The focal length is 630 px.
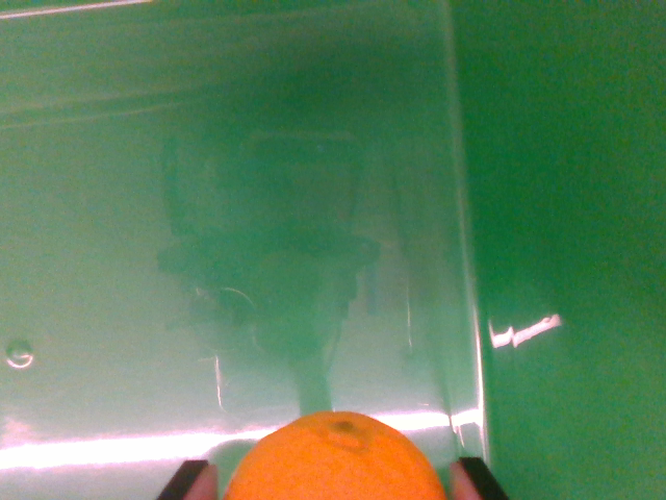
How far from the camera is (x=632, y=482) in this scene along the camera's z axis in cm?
18.3

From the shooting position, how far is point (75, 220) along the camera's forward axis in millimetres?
230

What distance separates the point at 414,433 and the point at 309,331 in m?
0.063

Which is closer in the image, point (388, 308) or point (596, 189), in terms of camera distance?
point (596, 189)

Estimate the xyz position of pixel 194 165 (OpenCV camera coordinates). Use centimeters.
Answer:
(-5.2, -3.3, 23.2)

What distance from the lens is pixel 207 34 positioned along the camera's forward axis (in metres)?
0.224

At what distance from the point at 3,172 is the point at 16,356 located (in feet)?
0.221

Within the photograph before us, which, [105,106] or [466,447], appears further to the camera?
[466,447]

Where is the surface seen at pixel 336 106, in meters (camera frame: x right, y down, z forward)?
(0.000, -0.055, 0.235)

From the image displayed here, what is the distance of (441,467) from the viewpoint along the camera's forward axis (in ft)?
0.885

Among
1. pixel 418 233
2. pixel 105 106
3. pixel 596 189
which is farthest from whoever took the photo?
pixel 418 233

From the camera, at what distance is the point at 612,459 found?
19.1 centimetres

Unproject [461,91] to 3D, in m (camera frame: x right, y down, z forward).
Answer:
(0.046, -0.062, 0.237)

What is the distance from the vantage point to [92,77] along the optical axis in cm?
22.2

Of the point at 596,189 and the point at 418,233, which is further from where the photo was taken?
the point at 418,233

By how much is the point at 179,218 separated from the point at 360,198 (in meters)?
0.068

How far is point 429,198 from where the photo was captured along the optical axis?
0.809ft

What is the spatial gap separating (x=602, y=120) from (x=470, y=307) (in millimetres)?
106

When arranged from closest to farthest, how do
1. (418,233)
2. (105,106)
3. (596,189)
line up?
(596,189)
(105,106)
(418,233)

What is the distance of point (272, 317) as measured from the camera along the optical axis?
24.7 centimetres

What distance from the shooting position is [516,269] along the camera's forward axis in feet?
0.737

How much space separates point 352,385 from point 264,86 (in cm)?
12.1

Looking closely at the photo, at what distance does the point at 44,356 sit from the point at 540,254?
0.182 m
